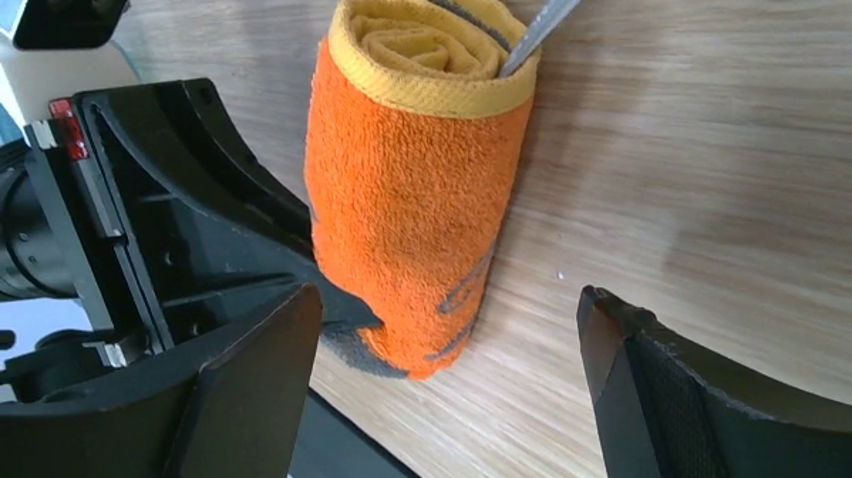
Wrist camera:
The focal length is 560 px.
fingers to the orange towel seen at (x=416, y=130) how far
46 millimetres

